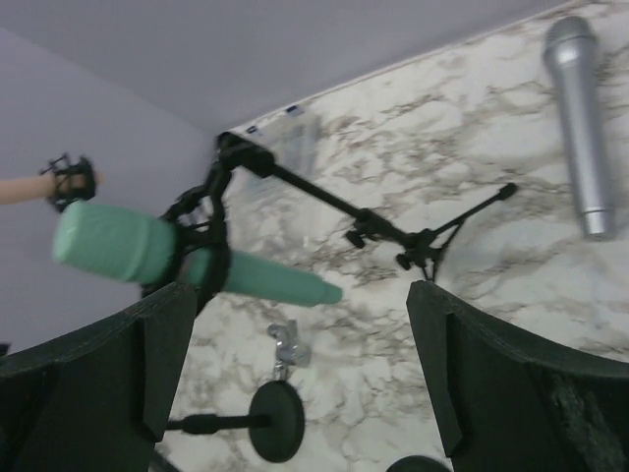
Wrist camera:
Q: After a horizontal mirror of the image, is the green microphone at x=116, y=243 found to the left or right of the silver microphone at x=571, y=51?
A: Right
Q: From the camera's view, which side of the green microphone at x=116, y=243 should you push, right or left, to slide it toward the silver microphone at x=571, y=51?
A: Left
